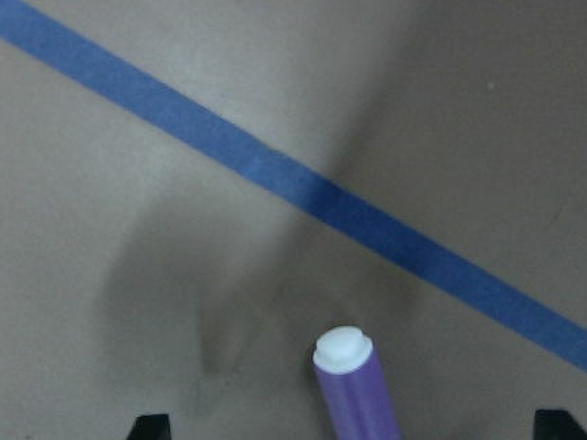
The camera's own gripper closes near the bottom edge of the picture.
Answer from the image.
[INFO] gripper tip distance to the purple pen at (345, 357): 20 millimeters
